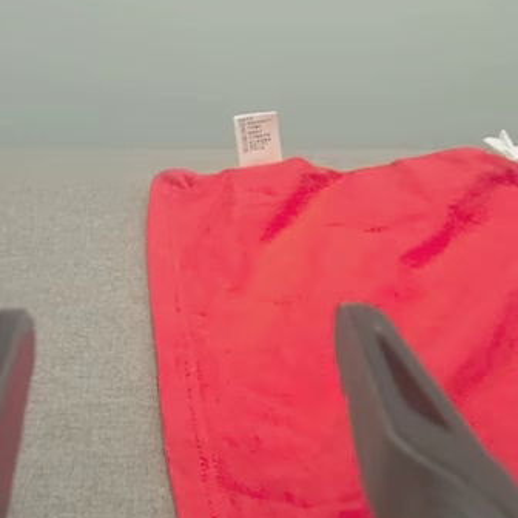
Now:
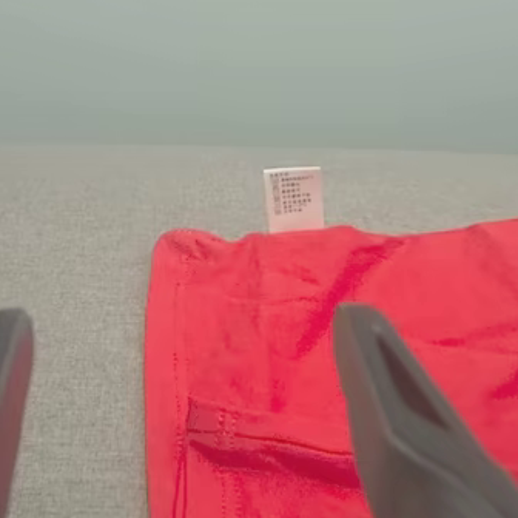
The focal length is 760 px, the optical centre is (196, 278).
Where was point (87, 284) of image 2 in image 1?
[96, 256]
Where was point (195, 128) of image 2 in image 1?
[187, 142]
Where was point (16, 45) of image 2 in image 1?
[20, 67]
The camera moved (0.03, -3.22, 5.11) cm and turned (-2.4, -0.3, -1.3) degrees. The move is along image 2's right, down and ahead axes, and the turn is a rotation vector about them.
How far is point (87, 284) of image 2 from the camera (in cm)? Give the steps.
Match in image 1: (96, 256)
Lens distortion: small
With the camera's turn undone = (96, 256) rotated by (2.4, 0.3, 1.3) degrees = (101, 222)
Shift in y = 222 - 284 = -62 px
Pixels from centre = 222 - 278 = -56 px
Depth = (focal length × move down - pixels from centre × move ahead) / shift = (760 × (-3.22) - (-56) × 5.11) / (-62) = (-2447.2 - (-286.16)) / (-62) = -2161.04 / (-62) = 34.9 cm
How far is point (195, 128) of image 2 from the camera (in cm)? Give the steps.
Match in image 1: (187, 142)
Lens distortion: small
With the camera's turn undone = (187, 142) rotated by (2.4, 0.3, 1.3) degrees = (194, 109)
Shift in y = 109 - 128 = -19 px
Pixels from centre = 109 - 278 = -169 px
Depth = (focal length × move down - pixels from centre × move ahead) / shift = (760 × (-3.22) - (-169) × 5.11) / (-19) = (-2447.2 - (-863.59)) / (-19) = -1583.61 / (-19) = 83.3 cm
